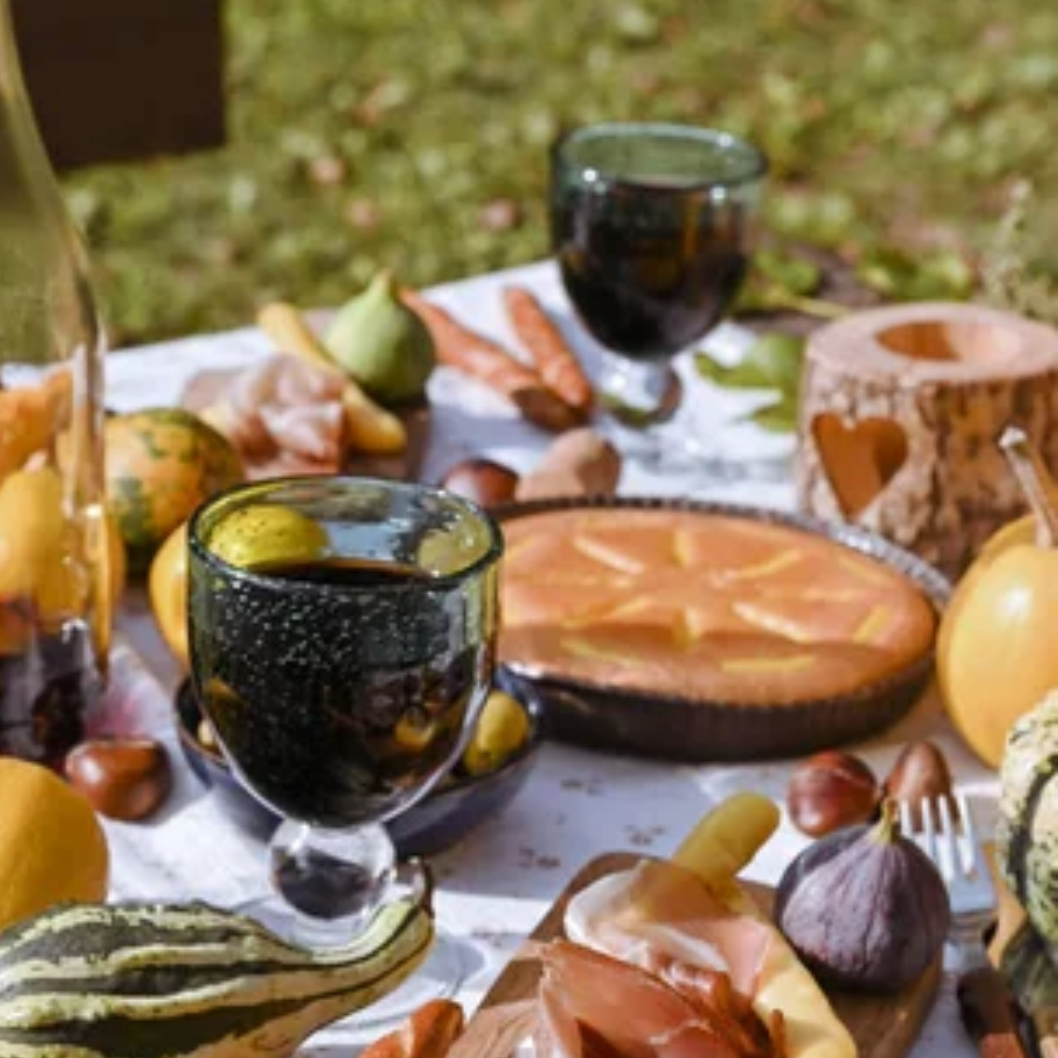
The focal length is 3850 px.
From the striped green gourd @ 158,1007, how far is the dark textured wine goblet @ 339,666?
4.0 inches.
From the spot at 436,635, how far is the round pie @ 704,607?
9.7 inches.
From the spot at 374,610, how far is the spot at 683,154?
19.3 inches.
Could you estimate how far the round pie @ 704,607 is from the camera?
49.0 inches.
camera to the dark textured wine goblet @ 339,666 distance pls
39.8 inches.
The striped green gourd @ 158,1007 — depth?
38.5 inches.
